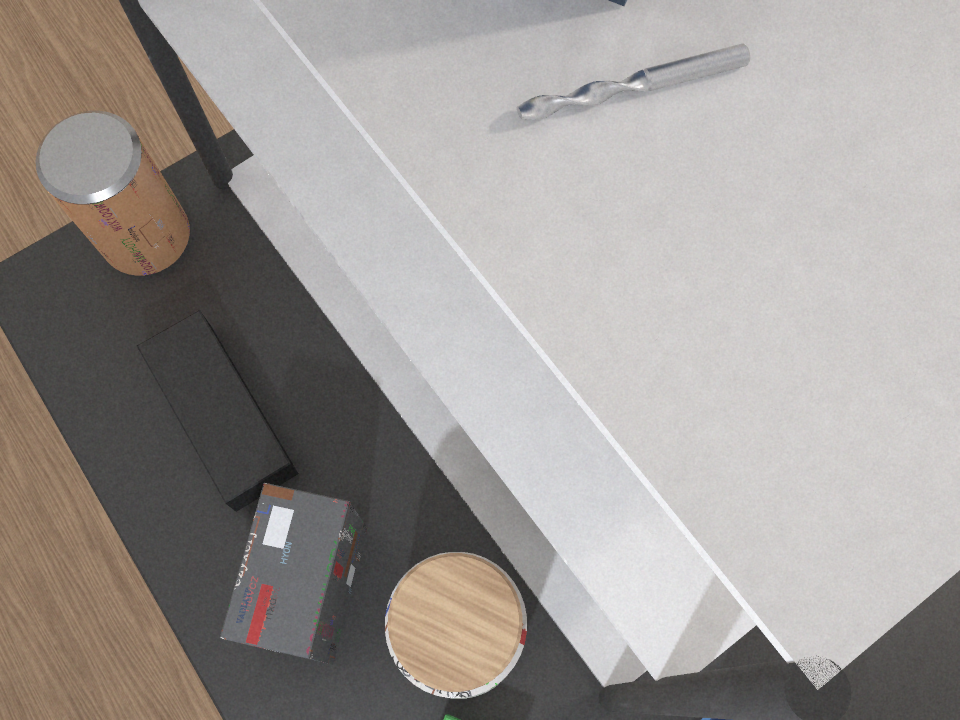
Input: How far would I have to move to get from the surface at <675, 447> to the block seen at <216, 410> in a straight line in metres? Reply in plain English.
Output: Just about 0.473m.
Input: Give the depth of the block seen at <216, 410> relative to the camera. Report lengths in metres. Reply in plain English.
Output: That's 0.688m.
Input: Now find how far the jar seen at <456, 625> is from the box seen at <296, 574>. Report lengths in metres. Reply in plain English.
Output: Looks like 0.097m.
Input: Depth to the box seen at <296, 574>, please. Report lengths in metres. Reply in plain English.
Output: It's 0.588m away.
